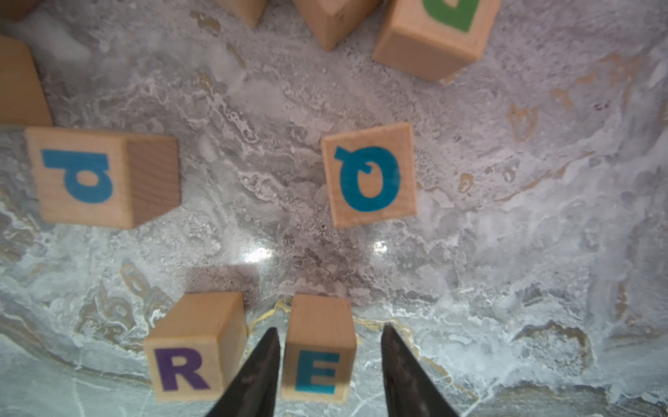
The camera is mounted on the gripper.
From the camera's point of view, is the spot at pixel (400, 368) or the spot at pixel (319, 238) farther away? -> The spot at pixel (319, 238).
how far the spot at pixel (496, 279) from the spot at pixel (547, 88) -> 3.4 inches.
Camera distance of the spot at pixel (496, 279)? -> 4.8 inches.
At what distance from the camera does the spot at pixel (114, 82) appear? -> 3.7 inches.
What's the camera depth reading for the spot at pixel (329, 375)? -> 3.8 inches.
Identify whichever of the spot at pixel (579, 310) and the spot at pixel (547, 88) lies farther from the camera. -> The spot at pixel (579, 310).
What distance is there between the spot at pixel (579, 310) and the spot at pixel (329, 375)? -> 5.6 inches.
